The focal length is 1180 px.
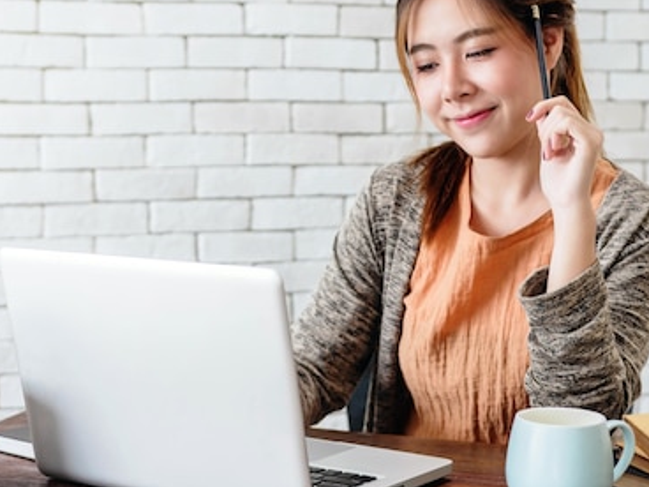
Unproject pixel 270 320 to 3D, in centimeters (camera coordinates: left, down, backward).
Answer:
(5, 8, -119)

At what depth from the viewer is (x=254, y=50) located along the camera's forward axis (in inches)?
106

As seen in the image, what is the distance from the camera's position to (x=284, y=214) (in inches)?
108

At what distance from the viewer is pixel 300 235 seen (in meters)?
2.75

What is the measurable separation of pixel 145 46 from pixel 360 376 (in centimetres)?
101

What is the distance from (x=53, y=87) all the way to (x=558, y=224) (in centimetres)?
140

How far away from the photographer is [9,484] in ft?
4.66

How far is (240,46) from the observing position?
8.79 ft

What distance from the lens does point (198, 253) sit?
2709mm

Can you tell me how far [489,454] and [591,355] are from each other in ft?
0.60

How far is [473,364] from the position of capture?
6.11 feet

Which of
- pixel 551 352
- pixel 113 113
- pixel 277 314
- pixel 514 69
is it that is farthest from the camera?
pixel 113 113

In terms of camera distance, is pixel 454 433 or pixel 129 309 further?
pixel 454 433

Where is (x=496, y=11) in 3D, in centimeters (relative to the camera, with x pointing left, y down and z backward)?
(-28, -37, -187)

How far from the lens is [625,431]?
4.18 feet

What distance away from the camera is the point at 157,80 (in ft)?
8.71

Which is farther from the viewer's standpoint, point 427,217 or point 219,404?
point 427,217

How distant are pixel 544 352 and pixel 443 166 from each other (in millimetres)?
603

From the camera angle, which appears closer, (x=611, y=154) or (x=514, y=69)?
(x=514, y=69)

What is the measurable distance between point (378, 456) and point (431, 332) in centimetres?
46

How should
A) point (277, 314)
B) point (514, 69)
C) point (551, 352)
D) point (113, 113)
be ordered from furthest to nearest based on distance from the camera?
1. point (113, 113)
2. point (514, 69)
3. point (551, 352)
4. point (277, 314)

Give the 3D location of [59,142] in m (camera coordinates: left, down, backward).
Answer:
(0.59, -0.22, -2.63)

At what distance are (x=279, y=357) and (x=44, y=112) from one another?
1587mm
